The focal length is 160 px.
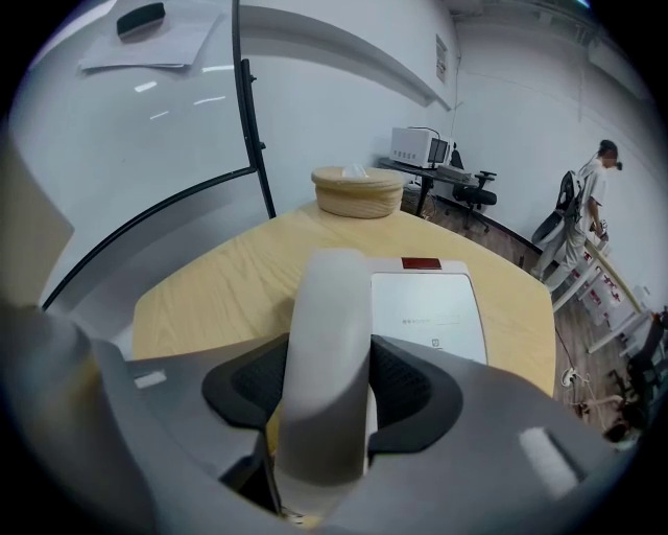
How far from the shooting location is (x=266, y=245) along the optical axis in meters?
0.288

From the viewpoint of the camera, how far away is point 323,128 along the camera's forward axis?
2.351 ft

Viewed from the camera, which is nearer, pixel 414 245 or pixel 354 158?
pixel 414 245

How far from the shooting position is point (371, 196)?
29.4 cm

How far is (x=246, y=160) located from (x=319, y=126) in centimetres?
58.7

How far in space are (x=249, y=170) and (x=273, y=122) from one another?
16.12 inches

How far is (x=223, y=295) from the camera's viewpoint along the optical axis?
0.211 m

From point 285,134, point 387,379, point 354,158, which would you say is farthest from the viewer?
point 354,158

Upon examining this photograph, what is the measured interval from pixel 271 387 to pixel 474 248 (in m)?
0.377

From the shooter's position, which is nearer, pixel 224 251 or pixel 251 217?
pixel 224 251

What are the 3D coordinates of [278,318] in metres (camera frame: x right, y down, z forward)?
(-0.069, 0.068, 0.186)

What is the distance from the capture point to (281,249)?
27.7 centimetres

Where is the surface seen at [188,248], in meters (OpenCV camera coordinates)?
(-0.672, -0.074, 0.581)

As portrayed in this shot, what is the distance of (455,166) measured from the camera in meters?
1.523

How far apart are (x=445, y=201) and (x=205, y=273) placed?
2.698 meters

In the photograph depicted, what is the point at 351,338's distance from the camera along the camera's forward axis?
0.275ft

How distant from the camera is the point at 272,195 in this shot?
75.5 cm

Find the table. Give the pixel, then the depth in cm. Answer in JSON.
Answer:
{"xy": [198, 287], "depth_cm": 22.0}

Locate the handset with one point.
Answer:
(335, 313)
